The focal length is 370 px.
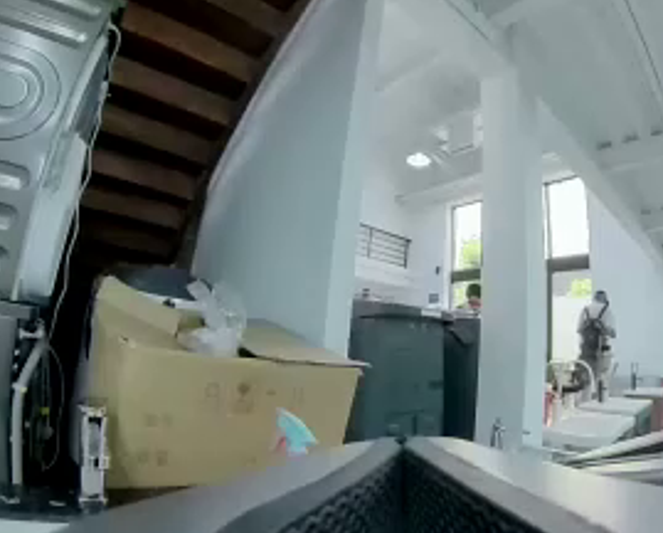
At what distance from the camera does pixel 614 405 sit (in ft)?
7.538

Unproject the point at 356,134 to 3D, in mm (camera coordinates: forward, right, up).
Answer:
(1314, 83, 483)

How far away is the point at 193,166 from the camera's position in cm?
222.2

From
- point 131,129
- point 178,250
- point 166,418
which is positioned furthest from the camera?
point 178,250

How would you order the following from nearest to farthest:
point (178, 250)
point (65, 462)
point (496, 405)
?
point (65, 462) < point (496, 405) < point (178, 250)

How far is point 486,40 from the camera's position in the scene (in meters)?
1.635

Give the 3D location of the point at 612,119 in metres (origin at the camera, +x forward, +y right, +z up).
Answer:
(2.454, 2.312, 1.252)

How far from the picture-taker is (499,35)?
1.702m

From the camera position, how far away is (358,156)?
1312mm

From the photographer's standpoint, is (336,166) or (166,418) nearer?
(166,418)

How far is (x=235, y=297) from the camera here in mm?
928

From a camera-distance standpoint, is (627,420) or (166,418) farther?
(627,420)

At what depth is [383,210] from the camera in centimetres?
392.2

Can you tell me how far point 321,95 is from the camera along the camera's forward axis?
153.9 cm

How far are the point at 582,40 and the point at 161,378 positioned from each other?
8.894 feet

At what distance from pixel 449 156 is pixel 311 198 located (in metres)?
2.583

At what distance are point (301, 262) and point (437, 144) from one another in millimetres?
2715

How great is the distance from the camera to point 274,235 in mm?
1583

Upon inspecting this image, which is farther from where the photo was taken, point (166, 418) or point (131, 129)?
point (131, 129)

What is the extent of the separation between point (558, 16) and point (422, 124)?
1621 mm

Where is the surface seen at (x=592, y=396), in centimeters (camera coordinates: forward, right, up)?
(260.4, 219.4, -113.1)

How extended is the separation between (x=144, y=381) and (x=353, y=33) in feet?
4.952

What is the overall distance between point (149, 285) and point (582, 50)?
2.785 m
